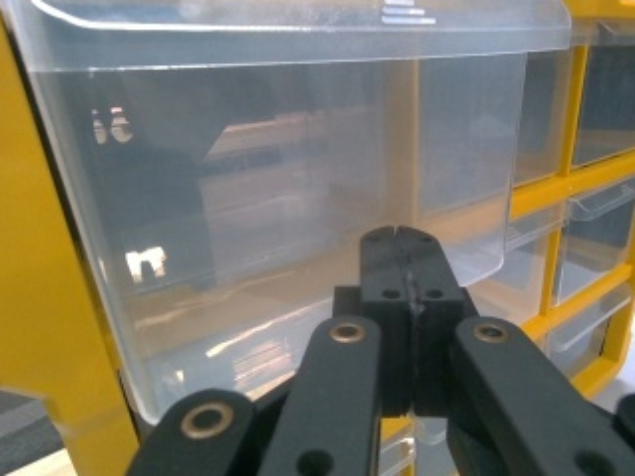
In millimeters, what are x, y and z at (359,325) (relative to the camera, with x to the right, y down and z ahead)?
(8, 15, 76)

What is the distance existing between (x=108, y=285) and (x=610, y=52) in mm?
274

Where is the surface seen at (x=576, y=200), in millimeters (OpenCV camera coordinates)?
(153, -22, 243)

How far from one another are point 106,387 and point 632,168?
32.6 cm

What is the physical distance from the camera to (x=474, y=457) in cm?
6.9

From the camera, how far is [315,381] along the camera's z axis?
6.3cm

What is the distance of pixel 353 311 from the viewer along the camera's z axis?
0.303 ft

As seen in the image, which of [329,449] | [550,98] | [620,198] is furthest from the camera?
[620,198]

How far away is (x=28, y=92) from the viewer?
93mm

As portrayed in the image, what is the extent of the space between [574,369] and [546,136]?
0.229 m

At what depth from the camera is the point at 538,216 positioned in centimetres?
22.7

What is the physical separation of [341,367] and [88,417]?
9.2 centimetres

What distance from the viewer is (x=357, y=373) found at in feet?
0.211

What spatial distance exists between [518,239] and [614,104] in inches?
4.68

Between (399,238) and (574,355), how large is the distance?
11.75 inches

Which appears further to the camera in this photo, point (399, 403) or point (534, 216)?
point (534, 216)

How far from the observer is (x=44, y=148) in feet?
0.332

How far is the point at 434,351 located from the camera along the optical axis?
8.4 cm

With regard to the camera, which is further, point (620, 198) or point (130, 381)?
point (620, 198)

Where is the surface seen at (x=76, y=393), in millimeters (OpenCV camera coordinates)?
(-63, 41, 119)

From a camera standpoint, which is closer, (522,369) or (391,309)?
(522,369)

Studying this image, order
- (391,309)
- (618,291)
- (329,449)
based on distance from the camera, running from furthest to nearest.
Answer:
1. (618,291)
2. (391,309)
3. (329,449)

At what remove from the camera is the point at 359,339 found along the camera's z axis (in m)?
0.073
